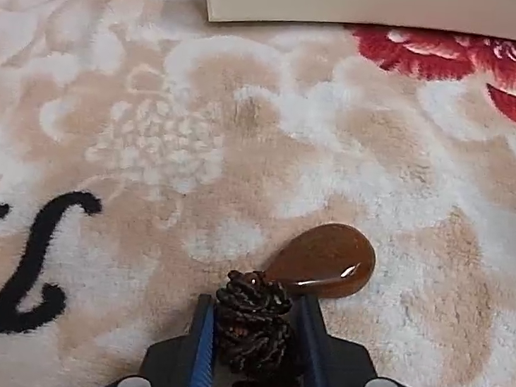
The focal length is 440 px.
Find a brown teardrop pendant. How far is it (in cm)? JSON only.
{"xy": [322, 265], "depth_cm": 13.1}
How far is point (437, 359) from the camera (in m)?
0.118
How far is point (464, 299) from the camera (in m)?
0.129
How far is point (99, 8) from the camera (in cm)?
22.8
